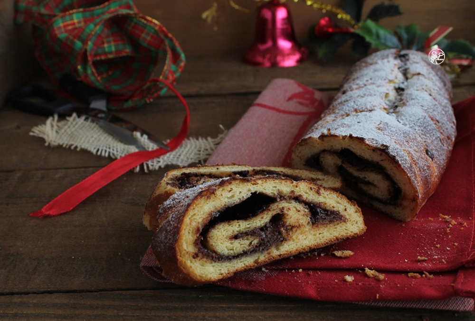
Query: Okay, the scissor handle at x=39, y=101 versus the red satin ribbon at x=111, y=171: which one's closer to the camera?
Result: the red satin ribbon
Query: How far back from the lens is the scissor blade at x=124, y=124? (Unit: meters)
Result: approx. 0.627 meters
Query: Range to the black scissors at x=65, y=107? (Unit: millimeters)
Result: approx. 659 millimeters
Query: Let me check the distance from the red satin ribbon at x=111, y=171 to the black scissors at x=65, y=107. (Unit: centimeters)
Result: approx. 12.5 centimeters
